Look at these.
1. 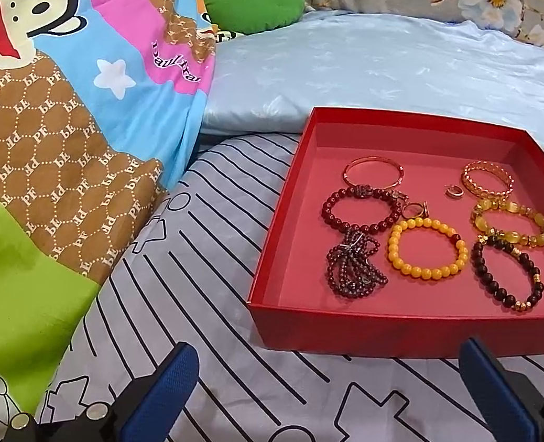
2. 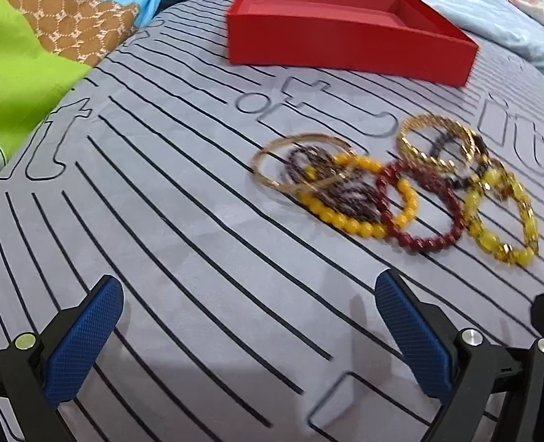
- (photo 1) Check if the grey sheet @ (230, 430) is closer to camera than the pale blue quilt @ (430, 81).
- yes
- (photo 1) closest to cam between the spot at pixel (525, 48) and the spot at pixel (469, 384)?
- the spot at pixel (469, 384)
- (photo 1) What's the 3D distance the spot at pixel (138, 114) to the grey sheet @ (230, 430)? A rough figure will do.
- approx. 14 in
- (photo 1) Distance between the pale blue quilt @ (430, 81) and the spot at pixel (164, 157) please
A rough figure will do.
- approx. 15 in
